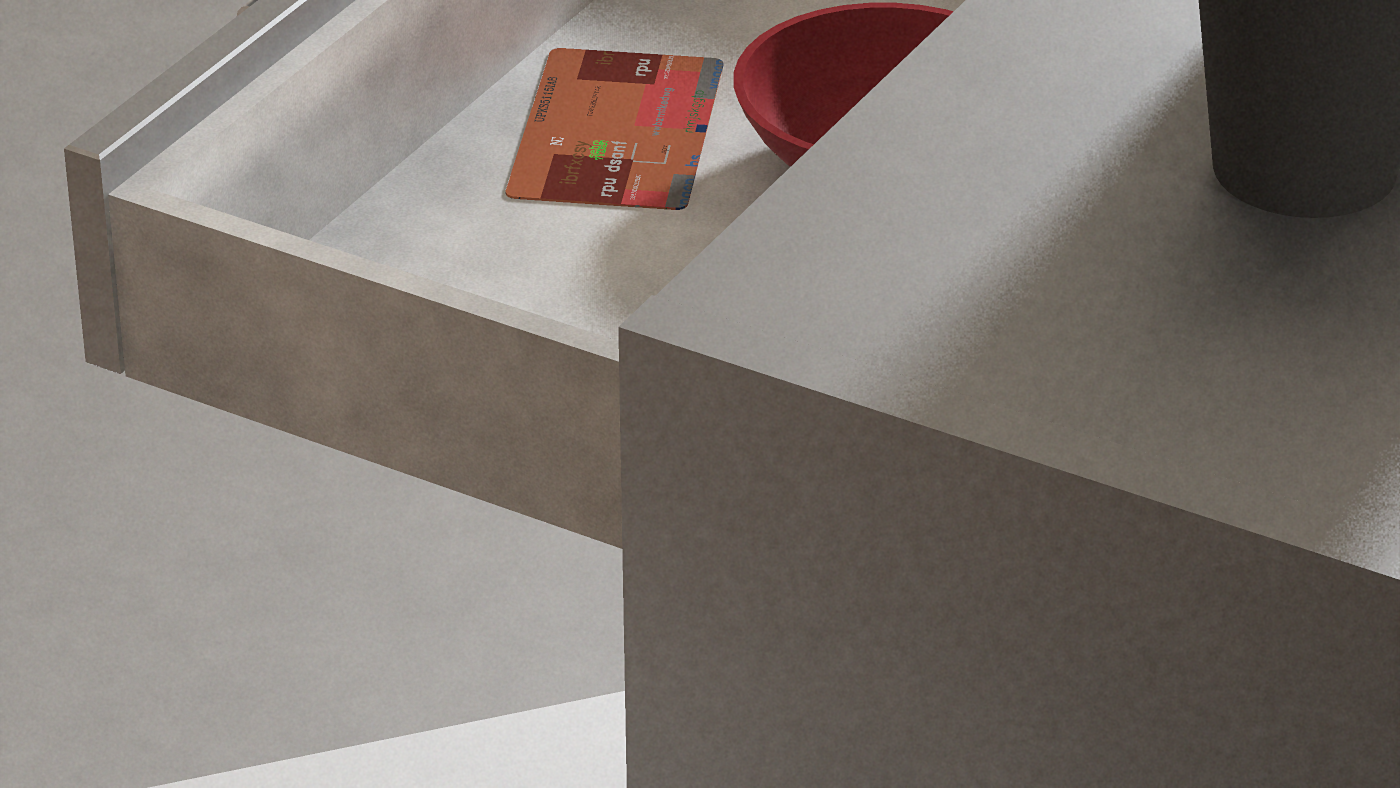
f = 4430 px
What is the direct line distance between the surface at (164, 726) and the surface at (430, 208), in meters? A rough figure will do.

1.6 metres

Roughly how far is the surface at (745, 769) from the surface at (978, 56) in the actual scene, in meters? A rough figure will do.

0.2 metres

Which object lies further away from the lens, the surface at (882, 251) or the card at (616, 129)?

The card at (616, 129)

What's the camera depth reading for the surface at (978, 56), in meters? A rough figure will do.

1.2 metres

